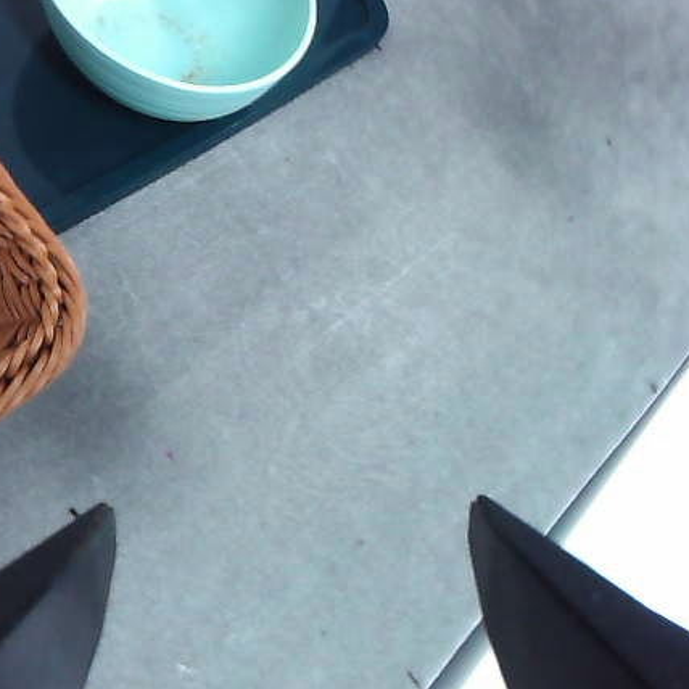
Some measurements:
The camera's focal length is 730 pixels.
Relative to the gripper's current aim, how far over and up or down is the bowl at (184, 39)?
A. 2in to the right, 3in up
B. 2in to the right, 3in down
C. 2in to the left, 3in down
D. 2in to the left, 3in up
D
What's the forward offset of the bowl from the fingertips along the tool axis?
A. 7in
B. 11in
B
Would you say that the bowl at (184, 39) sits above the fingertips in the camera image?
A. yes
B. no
A
